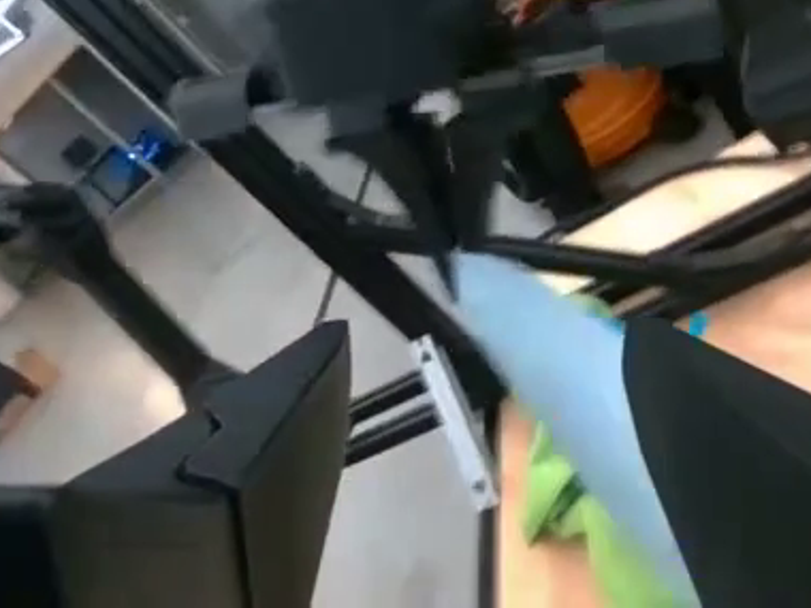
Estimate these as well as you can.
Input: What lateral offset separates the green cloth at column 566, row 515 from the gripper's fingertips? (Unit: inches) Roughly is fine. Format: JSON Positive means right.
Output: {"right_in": 4}
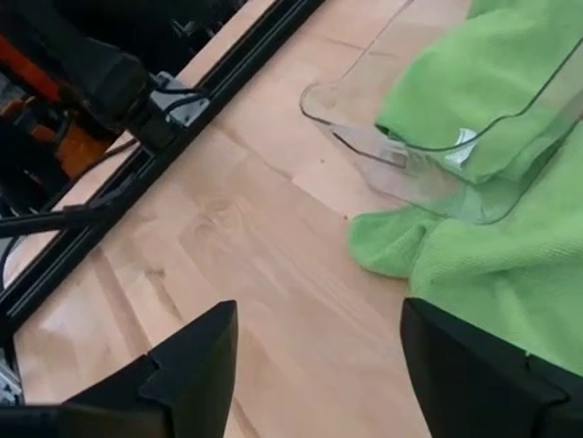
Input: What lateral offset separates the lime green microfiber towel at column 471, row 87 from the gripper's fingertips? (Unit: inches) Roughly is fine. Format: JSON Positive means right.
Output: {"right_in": 6}
